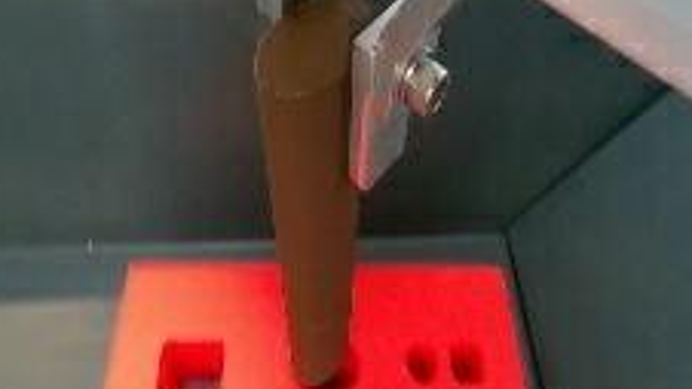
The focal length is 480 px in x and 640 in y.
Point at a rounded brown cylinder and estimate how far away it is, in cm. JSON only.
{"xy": [304, 62], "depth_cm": 12.9}
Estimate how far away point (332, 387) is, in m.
0.274
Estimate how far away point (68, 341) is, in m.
0.322
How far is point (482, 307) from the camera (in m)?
0.281
